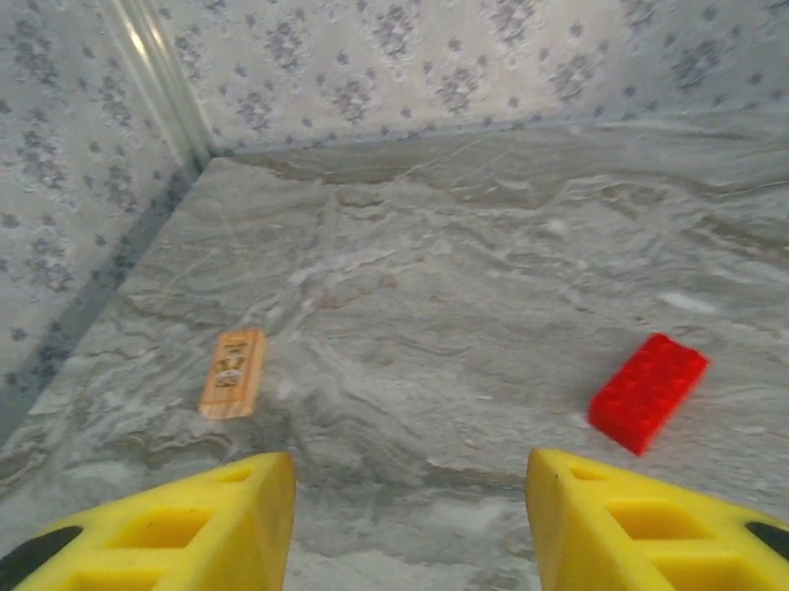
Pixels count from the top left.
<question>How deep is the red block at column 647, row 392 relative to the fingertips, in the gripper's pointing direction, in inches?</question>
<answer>Around 5.1 inches.</answer>
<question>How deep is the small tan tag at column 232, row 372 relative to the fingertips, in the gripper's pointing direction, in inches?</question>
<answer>Around 7.2 inches.</answer>
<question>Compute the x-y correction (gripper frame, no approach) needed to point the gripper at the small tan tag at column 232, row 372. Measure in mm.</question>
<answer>Left: 110 millimeters and down: 103 millimeters.</answer>
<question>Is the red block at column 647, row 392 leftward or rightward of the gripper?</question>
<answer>Right.</answer>
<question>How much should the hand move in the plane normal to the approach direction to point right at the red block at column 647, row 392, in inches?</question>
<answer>Right: 4.8 inches and down: 3.0 inches.</answer>
